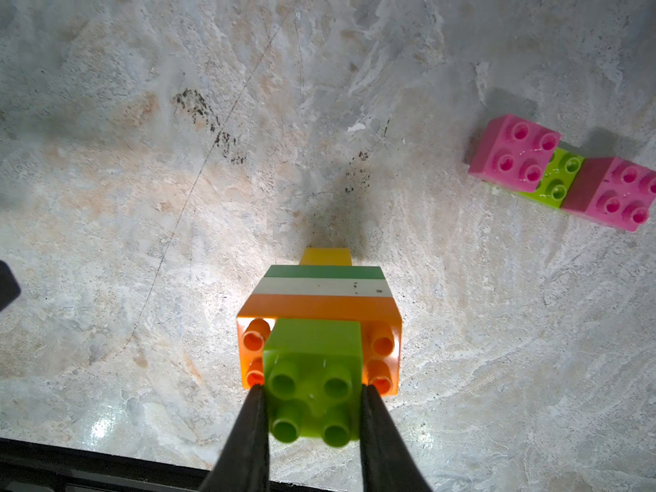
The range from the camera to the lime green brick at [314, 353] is 0.084 m.
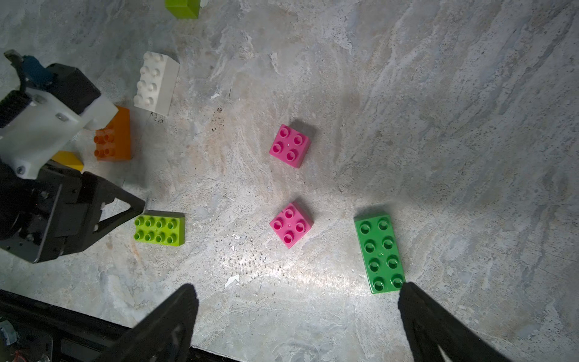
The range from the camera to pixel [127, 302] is 0.258 m.
